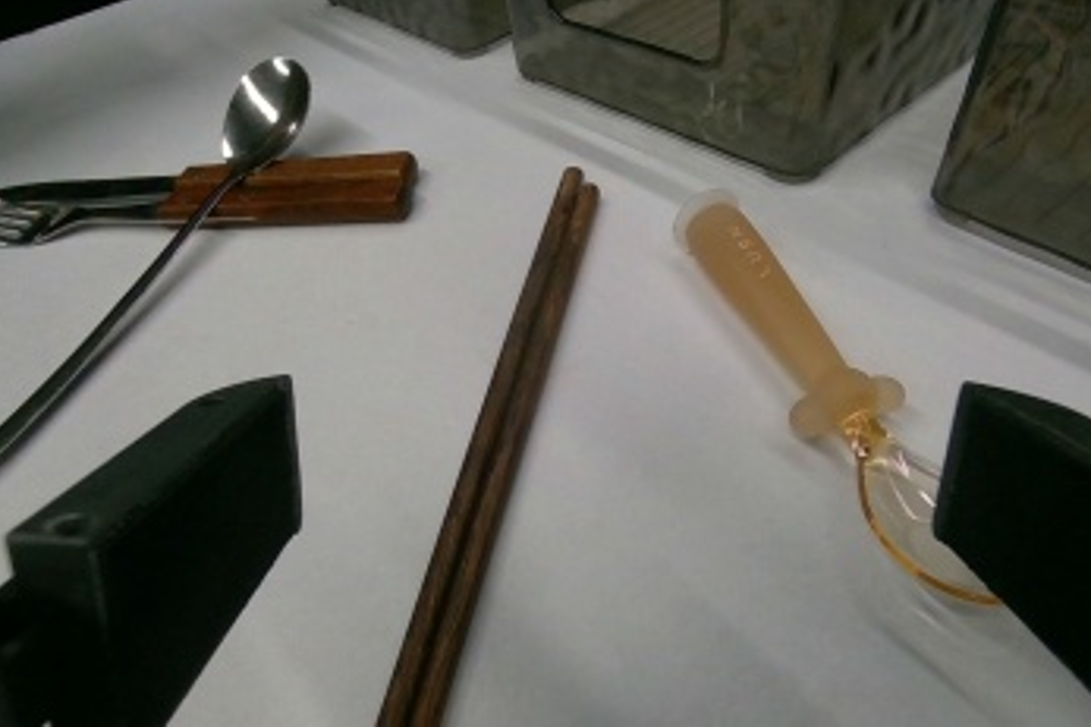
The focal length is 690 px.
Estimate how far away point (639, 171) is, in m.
0.240
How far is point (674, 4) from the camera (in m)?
0.218
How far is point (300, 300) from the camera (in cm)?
21.9
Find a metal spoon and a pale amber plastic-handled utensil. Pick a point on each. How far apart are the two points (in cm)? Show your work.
Metal spoon: at (271, 99), depth ≈ 26.4 cm
Pale amber plastic-handled utensil: at (844, 404), depth ≈ 15.2 cm
Offset across the image ≈ 20.5 cm
Depth offset = 26.4 − 15.2 = 11.2 cm
Straight-line distance = √(offset across the image² + depth offset²) = √(20.5² + 11.2²) = 23.4 cm
